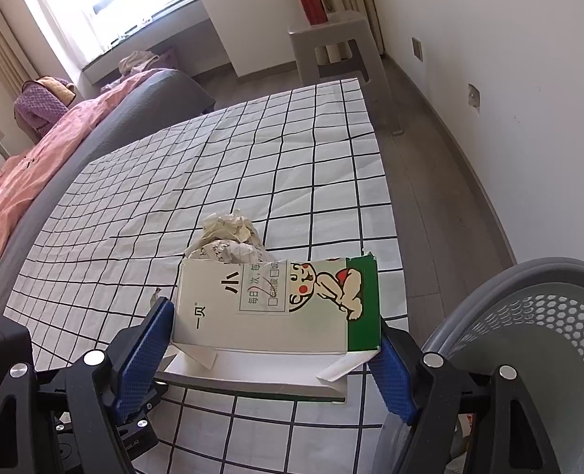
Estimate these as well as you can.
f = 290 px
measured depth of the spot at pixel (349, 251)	24.2 centimeters.
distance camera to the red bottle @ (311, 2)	73.8 centimeters.
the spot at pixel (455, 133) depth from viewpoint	80.4 centimeters.
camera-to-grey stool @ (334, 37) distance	76.4 centimeters.
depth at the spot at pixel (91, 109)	81.7 centimeters.
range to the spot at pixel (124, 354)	7.1 centimeters.
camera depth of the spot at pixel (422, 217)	75.7 centimeters.
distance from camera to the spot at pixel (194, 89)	108.7 centimeters.
